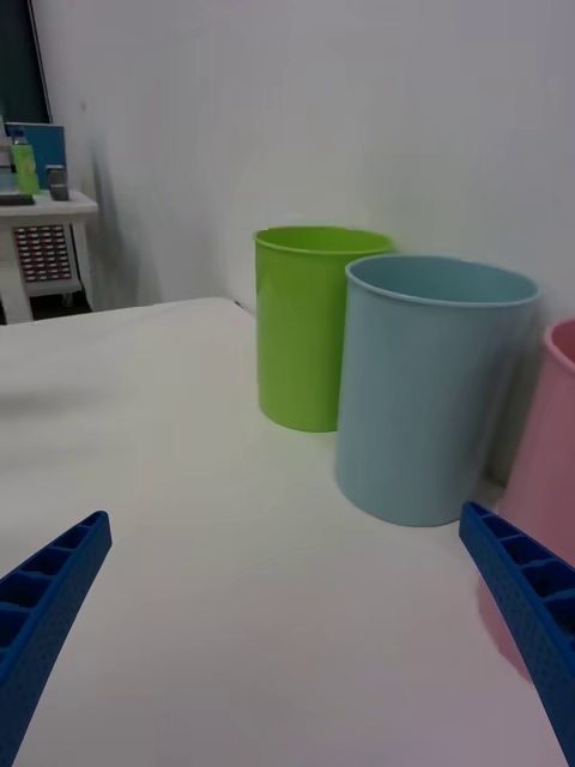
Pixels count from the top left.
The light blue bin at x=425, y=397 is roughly 14.4 centimetres across.
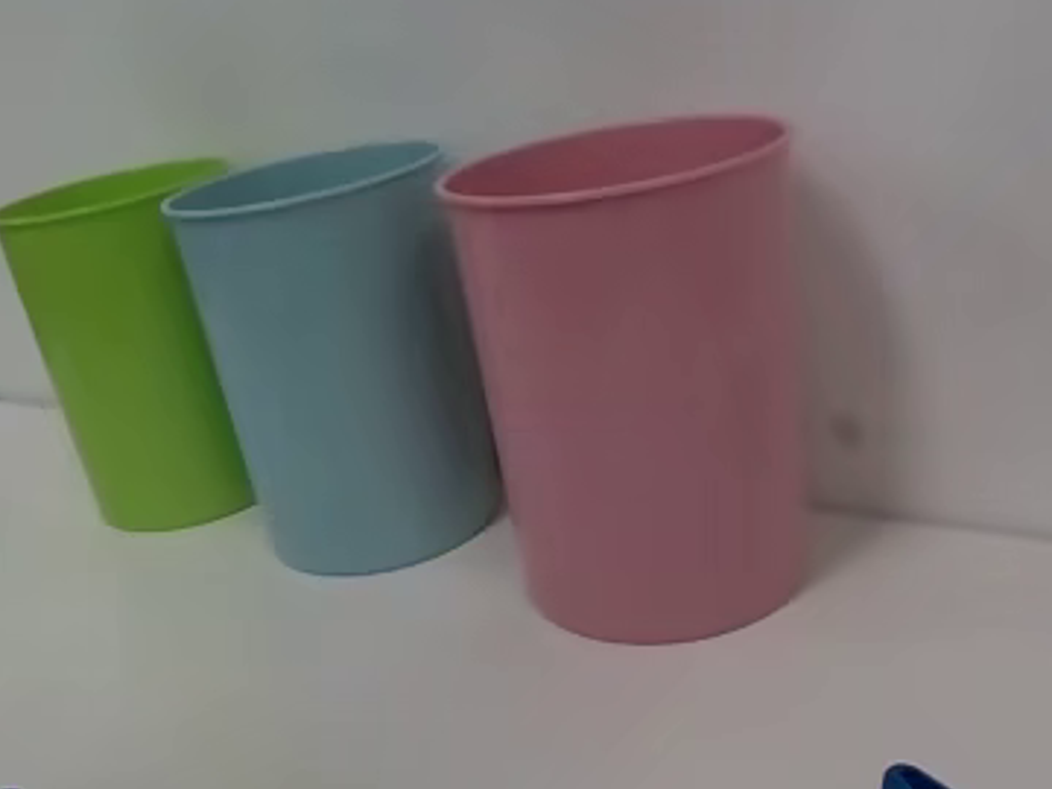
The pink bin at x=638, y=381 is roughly 15.0 centimetres across.
